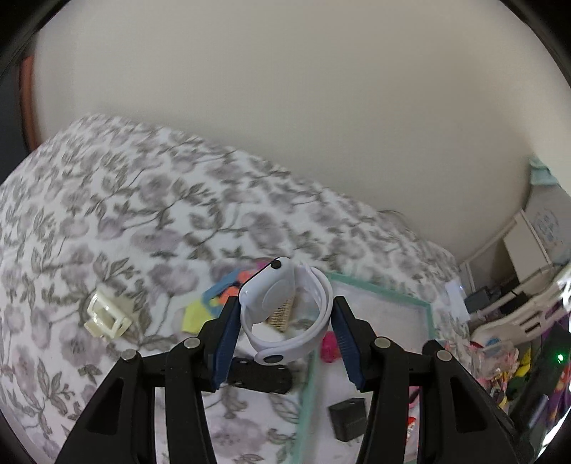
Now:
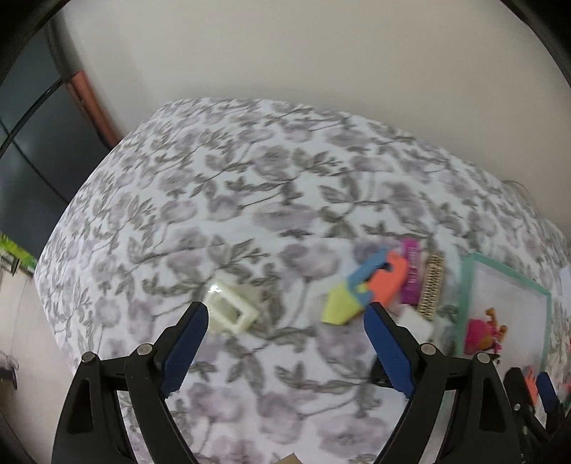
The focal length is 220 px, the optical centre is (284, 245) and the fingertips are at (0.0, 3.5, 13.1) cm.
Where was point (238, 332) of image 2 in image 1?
[115, 338]
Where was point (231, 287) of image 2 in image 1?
[109, 298]
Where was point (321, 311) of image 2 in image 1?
[181, 322]
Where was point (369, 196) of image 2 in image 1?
[231, 225]
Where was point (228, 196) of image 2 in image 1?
[114, 218]
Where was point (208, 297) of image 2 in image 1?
[91, 307]
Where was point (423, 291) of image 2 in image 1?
[274, 306]
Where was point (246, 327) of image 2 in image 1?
[121, 334]
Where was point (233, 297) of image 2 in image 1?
[111, 307]
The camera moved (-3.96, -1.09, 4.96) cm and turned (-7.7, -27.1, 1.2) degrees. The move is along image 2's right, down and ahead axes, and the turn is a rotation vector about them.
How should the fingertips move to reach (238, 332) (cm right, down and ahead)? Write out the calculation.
Match in image 1: (115, 338)
Lens distortion: too large to triangulate
Depth by eye ≈ 20.3 cm
Right of the camera ≈ -4.6 cm
Down from the camera ≈ 8.7 cm
Offset = (right, down, depth) − fingertips = (-4.6, 8.7, 20.3) − (0.0, 3.5, 13.1) = (-4.6, 5.2, 7.2) cm
Would closing now pinch that exact spot? no
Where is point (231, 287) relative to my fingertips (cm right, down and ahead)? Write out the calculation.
Match in image 1: (109, 298)
Lens distortion: too large to triangulate
Depth by eye ≈ 24.5 cm
Right of the camera ≈ -6.2 cm
Down from the camera ≈ 4.8 cm
Offset = (right, down, depth) − fingertips = (-6.2, 4.8, 24.5) − (0.0, 3.5, 13.1) = (-6.2, 1.3, 11.4) cm
Would closing now pinch that exact spot? no
